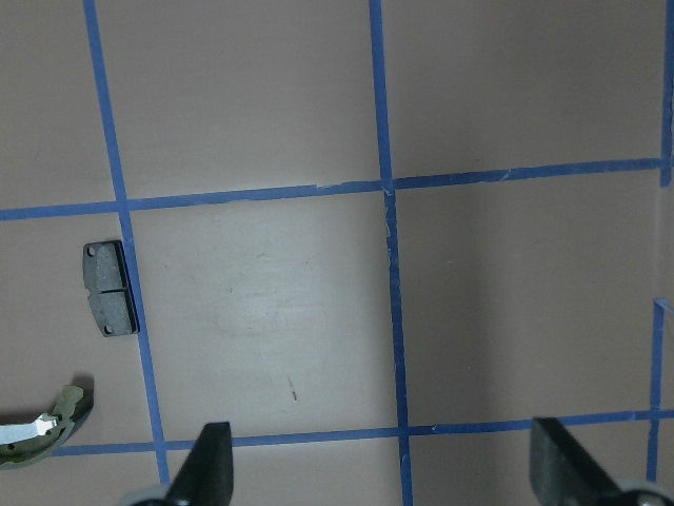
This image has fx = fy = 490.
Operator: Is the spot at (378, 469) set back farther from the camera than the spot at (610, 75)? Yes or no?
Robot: yes
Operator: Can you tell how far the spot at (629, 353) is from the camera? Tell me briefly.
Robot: Roughly 456 mm.
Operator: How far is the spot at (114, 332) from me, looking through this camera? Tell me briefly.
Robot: Maybe 451 mm.
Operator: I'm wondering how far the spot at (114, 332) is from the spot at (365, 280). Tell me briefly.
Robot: I get 238 mm.
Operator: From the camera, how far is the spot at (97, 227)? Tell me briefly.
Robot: 442 mm, roughly.
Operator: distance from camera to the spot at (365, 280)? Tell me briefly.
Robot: That's 448 mm.
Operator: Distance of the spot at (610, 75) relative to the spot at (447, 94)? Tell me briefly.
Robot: 138 mm
